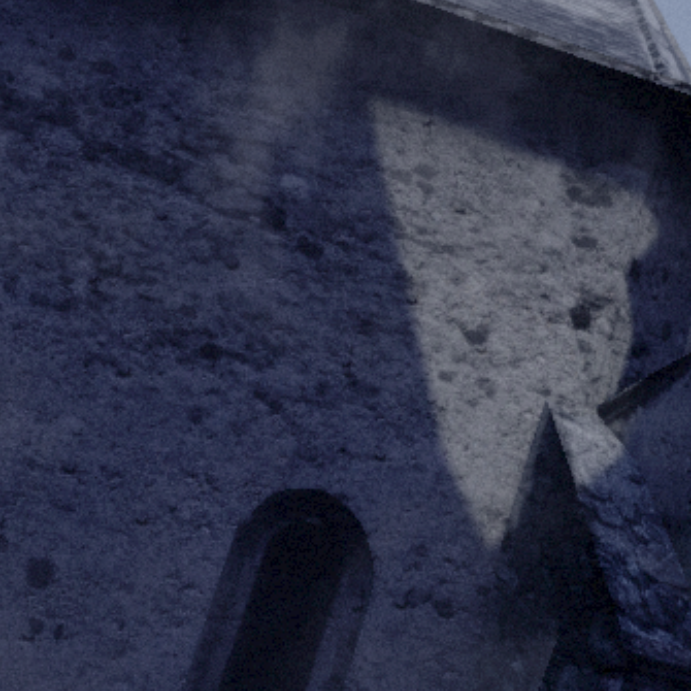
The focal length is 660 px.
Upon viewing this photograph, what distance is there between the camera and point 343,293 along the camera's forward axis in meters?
4.52

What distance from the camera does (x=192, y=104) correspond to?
4.63 metres

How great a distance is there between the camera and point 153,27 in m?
4.69

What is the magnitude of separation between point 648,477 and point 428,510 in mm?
1491

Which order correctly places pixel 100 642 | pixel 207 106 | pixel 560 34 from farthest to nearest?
pixel 560 34, pixel 207 106, pixel 100 642

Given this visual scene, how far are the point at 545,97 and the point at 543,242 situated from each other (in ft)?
3.43

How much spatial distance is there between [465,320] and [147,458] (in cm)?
232

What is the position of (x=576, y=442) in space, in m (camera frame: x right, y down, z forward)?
(1.50, 0.64, 4.27)

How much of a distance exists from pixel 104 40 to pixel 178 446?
9.33ft

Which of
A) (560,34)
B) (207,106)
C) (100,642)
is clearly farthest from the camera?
(560,34)

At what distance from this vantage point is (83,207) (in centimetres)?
451

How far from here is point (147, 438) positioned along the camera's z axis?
14.2ft

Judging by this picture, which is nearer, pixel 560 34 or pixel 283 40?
pixel 283 40

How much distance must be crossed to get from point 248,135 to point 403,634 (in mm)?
3525

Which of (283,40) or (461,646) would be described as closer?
(461,646)

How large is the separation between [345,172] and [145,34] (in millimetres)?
1685

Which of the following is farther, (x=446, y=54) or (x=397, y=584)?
(x=446, y=54)

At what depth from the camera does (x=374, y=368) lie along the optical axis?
4461 millimetres

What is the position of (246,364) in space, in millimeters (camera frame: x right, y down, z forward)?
(-664, 132, 4430)

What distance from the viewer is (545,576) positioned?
3887mm

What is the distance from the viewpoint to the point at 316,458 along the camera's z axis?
437 centimetres

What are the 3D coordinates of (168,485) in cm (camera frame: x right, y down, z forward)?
(-117, 93, 431)

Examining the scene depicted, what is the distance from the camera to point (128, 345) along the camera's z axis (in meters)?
4.41
